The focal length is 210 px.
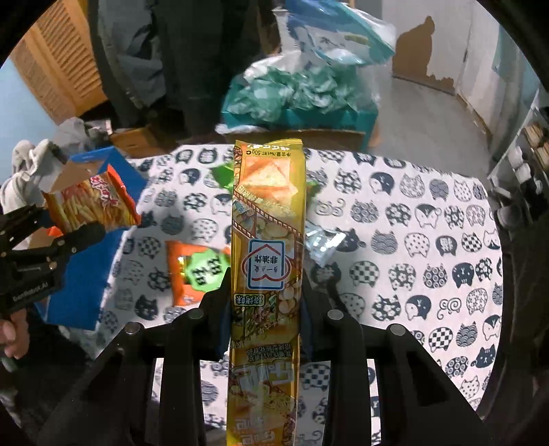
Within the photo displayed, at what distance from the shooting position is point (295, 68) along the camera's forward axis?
1.454ft

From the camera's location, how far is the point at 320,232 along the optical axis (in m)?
0.276

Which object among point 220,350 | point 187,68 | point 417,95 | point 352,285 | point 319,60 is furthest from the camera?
point 417,95

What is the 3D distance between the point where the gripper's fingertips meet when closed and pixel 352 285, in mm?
159

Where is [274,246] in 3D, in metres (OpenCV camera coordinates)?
(0.004, 0.011, 0.099)

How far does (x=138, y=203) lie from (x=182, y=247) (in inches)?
7.00

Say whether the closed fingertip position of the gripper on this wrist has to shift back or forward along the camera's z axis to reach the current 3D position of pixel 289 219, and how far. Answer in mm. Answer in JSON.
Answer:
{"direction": "back", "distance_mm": 27}

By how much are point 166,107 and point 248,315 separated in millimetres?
726

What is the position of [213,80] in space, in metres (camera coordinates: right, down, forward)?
(-0.113, -0.306, 0.376)

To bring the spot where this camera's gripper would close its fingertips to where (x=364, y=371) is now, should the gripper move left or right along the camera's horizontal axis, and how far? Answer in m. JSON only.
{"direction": "right", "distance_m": 0.028}

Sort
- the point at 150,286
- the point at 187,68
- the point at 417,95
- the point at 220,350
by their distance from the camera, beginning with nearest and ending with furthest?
the point at 220,350 < the point at 150,286 < the point at 187,68 < the point at 417,95

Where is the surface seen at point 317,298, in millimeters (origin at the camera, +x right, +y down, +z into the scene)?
(23, 34, 88)

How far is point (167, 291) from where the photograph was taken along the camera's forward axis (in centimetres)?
26.4

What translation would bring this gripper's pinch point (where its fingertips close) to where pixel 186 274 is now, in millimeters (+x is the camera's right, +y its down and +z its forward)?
(-98, 28, 111)

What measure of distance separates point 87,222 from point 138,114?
2.079ft

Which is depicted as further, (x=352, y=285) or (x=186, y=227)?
(x=186, y=227)

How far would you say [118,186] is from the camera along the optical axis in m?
0.170

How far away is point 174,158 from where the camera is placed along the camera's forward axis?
1.170 ft

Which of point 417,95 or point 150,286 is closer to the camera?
point 150,286

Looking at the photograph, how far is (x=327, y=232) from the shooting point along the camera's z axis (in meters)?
0.274

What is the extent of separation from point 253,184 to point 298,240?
0.036 metres

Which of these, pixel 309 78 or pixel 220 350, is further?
pixel 309 78

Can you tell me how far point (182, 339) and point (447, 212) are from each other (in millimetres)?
355

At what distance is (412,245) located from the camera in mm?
239

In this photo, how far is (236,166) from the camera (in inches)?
4.33

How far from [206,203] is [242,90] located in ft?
1.093

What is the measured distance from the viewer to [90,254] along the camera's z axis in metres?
0.249
